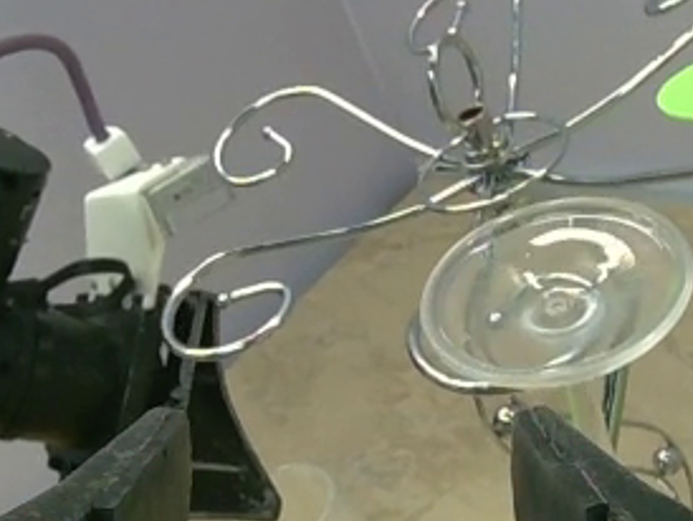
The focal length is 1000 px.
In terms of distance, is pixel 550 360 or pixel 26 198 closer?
pixel 550 360

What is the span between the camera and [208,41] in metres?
0.922

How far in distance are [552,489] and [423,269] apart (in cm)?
80.4

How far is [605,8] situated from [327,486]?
489 millimetres

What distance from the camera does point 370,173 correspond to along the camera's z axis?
3.497 feet

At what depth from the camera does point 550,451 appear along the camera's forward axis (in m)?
0.122

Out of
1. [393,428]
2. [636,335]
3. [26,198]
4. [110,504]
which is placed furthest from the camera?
[393,428]

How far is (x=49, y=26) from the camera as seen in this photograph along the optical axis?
82.5 centimetres

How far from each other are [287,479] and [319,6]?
0.608 metres

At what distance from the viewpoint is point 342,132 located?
103.6 centimetres

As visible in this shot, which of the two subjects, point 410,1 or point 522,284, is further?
point 410,1

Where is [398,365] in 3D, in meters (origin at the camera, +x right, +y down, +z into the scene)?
(0.043, 0.087, 0.819)

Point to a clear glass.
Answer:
(560, 289)

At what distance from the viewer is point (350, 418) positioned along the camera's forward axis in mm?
789

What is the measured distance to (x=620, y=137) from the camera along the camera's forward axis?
88.6 cm

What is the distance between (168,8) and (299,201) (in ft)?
0.750

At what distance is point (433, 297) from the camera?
0.874 feet

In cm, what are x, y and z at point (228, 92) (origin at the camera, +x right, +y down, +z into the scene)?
(-11.0, -15.6, 94.2)
